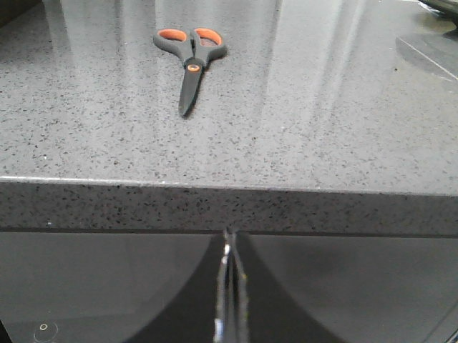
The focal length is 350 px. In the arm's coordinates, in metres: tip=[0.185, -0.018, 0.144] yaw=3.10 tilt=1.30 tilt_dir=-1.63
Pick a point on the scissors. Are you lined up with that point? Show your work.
Scissors: at (189, 58)
Where the gripper would land if lowered straight down: (227, 326)
Error right in the picture ≈ -0.035 m
Error up in the picture ≈ 0.266 m
Picture right, in the arm's axes = (cos(yaw), sin(yaw)) = (cos(3.10), sin(3.10)) = (-0.999, 0.042)
Picture up, in the arm's axes = (-sin(yaw), cos(yaw)) = (-0.042, -0.999)
Move = error right × picture right + error up × picture up = -0.035 × (-0.999, 0.042) + 0.266 × (-0.042, -0.999) = (0.024, -0.267) m
Goal = tip + move = (0.185, -0.018) + (0.024, -0.267) = (0.209, -0.285) m
Length of the move = √(0.024² + (-0.267)²) = 0.268 m
Lined up (within 0.02 m)? 0.268 ≥ 0.02, so no
